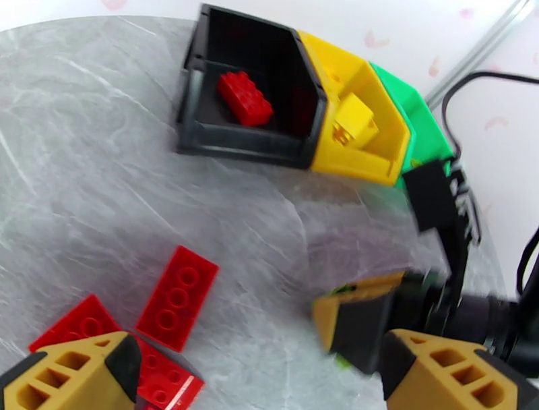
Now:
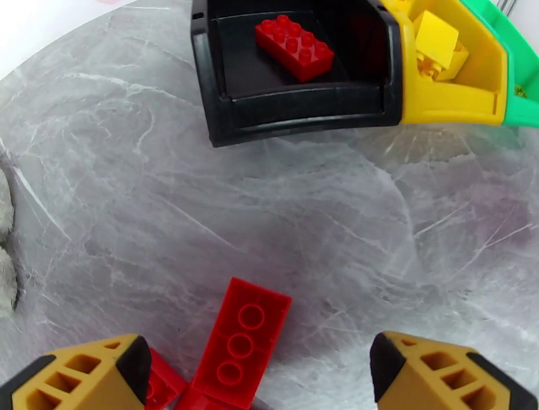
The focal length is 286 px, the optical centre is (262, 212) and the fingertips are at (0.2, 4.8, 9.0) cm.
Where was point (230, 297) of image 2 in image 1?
[174, 258]
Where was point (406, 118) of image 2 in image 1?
[314, 166]
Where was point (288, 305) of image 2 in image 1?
[217, 272]
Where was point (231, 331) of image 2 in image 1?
[172, 285]
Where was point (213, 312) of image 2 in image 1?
[152, 276]
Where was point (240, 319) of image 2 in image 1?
[179, 277]
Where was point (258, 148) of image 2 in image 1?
[203, 165]
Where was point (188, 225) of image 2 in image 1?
[142, 208]
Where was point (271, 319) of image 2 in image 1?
[202, 281]
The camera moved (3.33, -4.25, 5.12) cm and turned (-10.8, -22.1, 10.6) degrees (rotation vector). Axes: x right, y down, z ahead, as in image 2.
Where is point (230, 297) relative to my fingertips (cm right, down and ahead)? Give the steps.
In image 1: (174, 258)
Lens distortion: small
With the camera's turn undone = (174, 258) rotated by (10.8, 22.1, -10.6) degrees = (292, 207)
Parallax in y = 207 - 297 = -90 px
Pixels from centre = 207 - 212 = -5 px
Depth = (focal length × move down - pixels from centre × move ahead) / parallax = (286 × (-4.25) - (-5) × 5.12) / (-90) = (-1215.5 - (-25.6)) / (-90) = -1189.9 / (-90) = 13.2 cm
Right of the camera ≈ -1.6 cm
Down from the camera ≈ 4.1 cm
From the fingertips = (right, down, depth) - fingertips = (-1.6, 4.1, 13.2) - (0.2, 4.8, 9.0) = (-1.8, -0.7, 4.2) cm
Between the fingers? no
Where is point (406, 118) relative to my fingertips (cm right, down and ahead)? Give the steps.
In image 1: (314, 166)
Lens distortion: too large to triangulate
Estimated depth ≈ 15.6 cm
Right of the camera ≈ 9.2 cm
Down from the camera ≈ -6.0 cm
From the fingertips = (right, down, depth) - fingertips = (9.2, -6.0, 15.6) - (0.2, 4.8, 9.0) = (9.0, -10.8, 6.6) cm
Between the fingers? no
